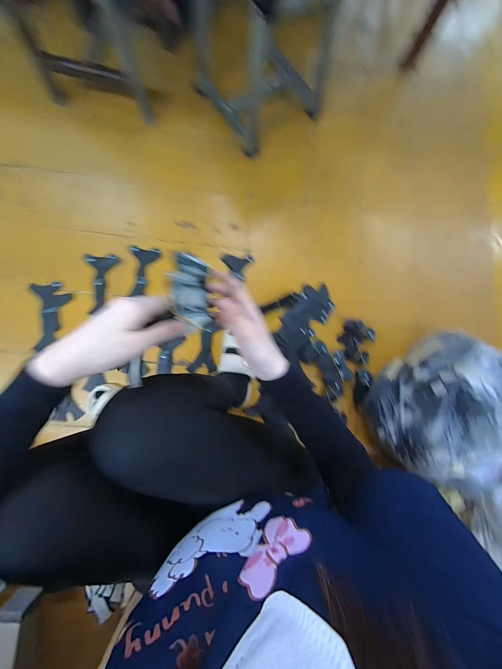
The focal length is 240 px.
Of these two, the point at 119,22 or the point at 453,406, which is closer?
the point at 453,406

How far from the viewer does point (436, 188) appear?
0.740m

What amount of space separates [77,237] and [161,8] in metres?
0.785

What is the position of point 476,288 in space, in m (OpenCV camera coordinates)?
(0.853, -0.174, 0.913)

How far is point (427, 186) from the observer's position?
75.8cm

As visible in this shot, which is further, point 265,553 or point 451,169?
point 451,169

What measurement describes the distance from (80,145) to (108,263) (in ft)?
1.760

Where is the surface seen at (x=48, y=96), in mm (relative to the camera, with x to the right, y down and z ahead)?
(-676, -793, 804)

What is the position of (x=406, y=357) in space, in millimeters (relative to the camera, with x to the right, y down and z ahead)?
(463, 68, 718)

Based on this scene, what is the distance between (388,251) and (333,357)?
427 millimetres

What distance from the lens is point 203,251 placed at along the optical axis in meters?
0.799

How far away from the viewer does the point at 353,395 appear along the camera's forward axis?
764mm

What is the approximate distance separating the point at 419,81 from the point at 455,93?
0.144 m

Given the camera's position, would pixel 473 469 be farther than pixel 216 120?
No

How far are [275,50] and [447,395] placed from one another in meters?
1.159

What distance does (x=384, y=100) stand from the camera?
0.881m

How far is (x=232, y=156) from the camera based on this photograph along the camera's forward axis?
96.2cm

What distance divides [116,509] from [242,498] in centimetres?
16.9

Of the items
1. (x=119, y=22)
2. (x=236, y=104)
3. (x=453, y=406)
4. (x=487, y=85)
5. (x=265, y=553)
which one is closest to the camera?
(x=265, y=553)

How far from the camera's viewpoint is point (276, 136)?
3.048ft

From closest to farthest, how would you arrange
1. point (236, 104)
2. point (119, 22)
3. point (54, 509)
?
point (54, 509), point (119, 22), point (236, 104)

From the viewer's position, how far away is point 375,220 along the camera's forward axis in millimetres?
870

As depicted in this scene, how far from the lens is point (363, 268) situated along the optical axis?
2.923ft
